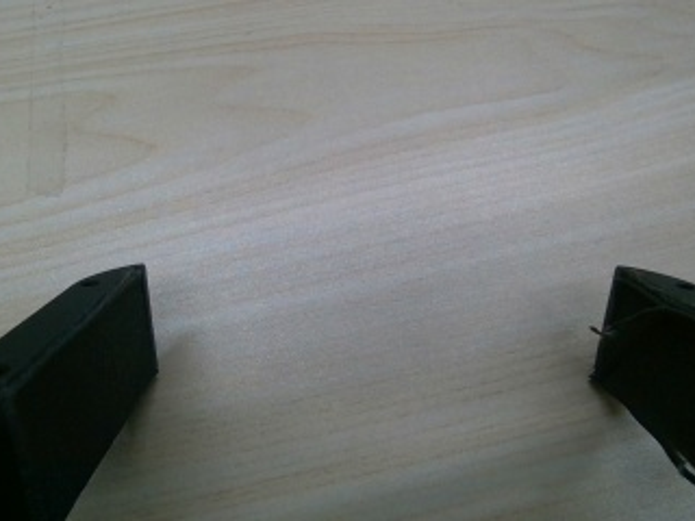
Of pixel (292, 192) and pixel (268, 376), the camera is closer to pixel (268, 376).
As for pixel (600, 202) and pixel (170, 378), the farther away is pixel (600, 202).
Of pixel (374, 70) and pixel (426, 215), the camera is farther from pixel (374, 70).
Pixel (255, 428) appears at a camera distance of 95mm.
